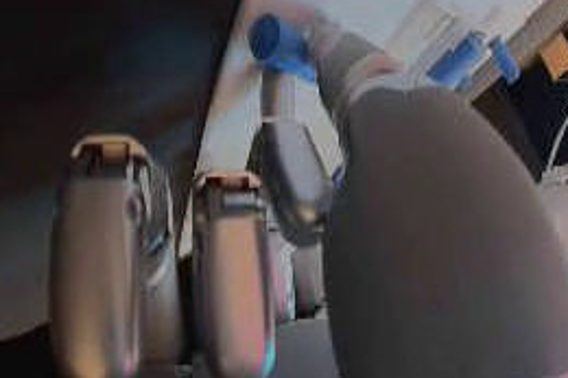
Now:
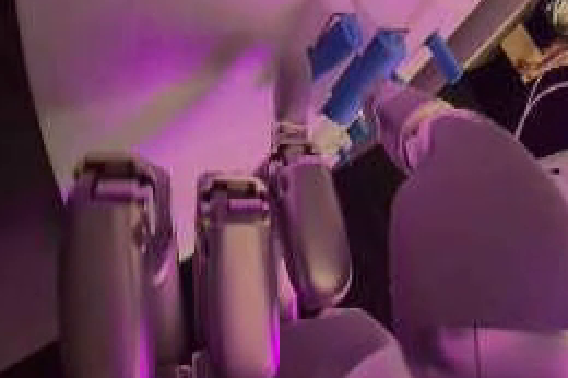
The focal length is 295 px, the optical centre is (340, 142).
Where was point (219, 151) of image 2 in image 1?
[325, 119]
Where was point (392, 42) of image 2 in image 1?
[477, 43]
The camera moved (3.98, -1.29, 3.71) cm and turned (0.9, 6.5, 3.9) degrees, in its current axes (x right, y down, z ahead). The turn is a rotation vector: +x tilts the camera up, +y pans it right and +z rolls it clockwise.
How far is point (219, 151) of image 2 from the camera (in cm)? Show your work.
In image 1: (325, 119)
Lens distortion: too large to triangulate
Depth by eye ≈ 17.6 cm
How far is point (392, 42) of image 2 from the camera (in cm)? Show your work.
In image 1: (477, 43)
Lens distortion: too large to triangulate
Depth by eye ≈ 15.4 cm
